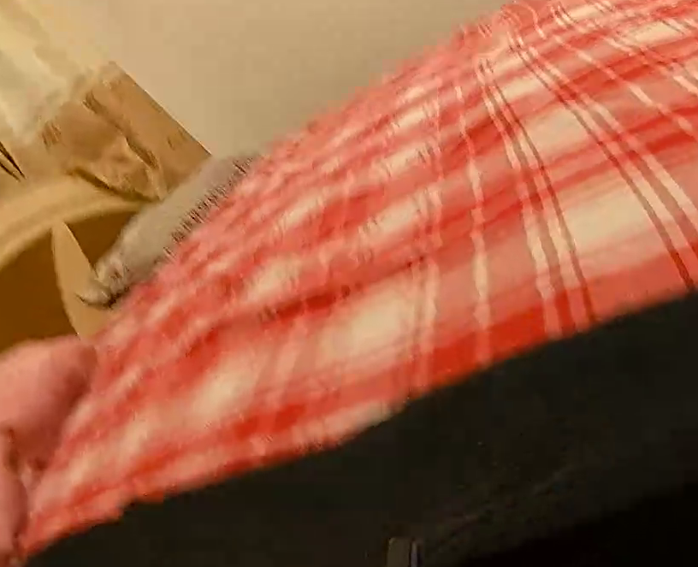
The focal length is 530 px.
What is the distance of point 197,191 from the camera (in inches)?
61.45

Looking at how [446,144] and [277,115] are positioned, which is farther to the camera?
[277,115]

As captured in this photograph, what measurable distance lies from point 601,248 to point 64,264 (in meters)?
1.510

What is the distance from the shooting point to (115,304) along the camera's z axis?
1.451m

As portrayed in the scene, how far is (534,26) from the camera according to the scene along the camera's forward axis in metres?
0.826

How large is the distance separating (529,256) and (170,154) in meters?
1.869

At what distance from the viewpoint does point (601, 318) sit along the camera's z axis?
21.3cm

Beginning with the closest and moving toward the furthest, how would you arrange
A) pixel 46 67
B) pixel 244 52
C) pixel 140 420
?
pixel 140 420, pixel 46 67, pixel 244 52

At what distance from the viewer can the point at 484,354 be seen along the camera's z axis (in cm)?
26.0

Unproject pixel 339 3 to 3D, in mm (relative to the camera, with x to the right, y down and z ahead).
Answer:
(-74, -1153, 1933)

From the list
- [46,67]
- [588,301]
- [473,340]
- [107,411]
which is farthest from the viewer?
[46,67]

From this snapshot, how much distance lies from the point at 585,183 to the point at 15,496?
85.8cm

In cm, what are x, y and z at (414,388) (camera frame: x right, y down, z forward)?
(3.5, 5.7, 28.0)

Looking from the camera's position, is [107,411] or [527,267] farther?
[107,411]

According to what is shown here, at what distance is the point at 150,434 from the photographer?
502 millimetres

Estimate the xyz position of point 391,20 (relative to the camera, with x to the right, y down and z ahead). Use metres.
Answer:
(0.133, -1.084, 1.953)

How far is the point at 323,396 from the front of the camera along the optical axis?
1.105 feet

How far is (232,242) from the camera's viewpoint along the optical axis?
2.864 feet

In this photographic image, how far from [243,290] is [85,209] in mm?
1195

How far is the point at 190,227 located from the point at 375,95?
60.5cm

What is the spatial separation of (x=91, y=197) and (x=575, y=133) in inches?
61.85

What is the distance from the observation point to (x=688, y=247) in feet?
0.701

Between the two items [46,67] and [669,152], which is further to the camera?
[46,67]
